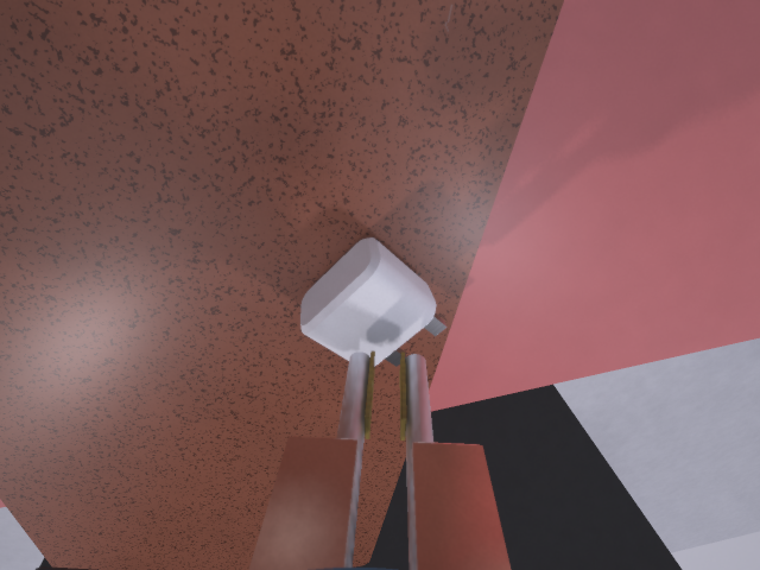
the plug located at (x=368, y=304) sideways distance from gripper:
Left 0.007 m.
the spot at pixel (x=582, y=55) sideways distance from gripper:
Right 0.058 m.
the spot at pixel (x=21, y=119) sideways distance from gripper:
Left 0.102 m.
